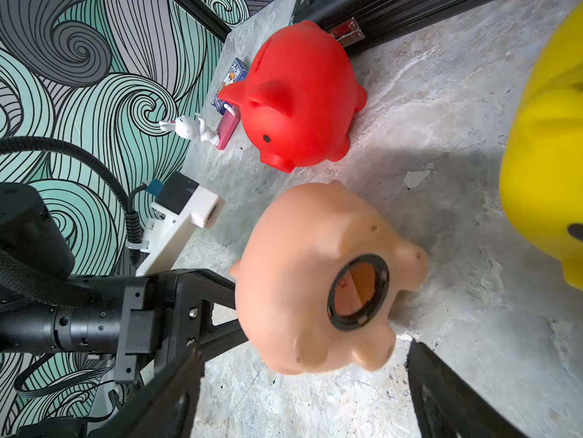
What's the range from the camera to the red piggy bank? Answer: About 19.4 cm.
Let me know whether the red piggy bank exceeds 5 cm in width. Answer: Yes.
